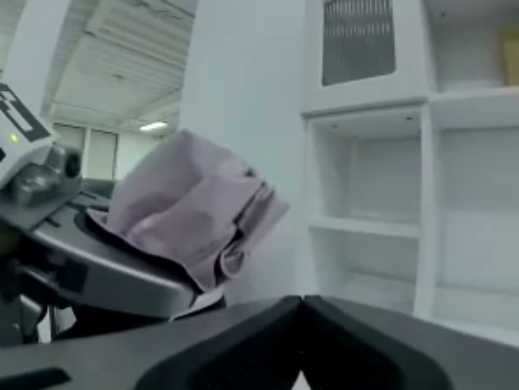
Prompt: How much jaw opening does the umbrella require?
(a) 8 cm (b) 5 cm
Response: (a)

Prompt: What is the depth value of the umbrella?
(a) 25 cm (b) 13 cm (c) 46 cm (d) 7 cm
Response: (b)

